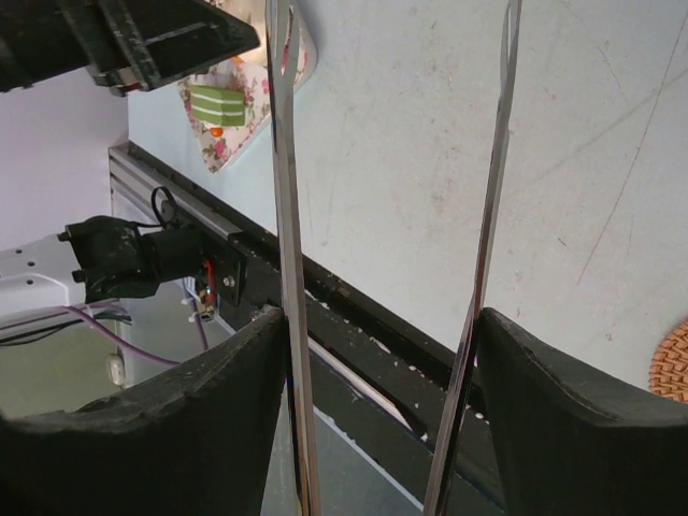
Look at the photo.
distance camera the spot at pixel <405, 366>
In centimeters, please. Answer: About 38.8 centimeters
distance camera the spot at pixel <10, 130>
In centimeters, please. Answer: About 69.1 centimeters
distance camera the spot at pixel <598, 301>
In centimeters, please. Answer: About 26.4 centimeters
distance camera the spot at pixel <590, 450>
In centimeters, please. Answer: About 6.2 centimeters
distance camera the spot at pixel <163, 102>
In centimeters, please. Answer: About 61.8 centimeters
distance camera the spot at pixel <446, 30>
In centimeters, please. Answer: About 30.3 centimeters
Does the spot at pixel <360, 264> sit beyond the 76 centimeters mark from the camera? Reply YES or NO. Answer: NO
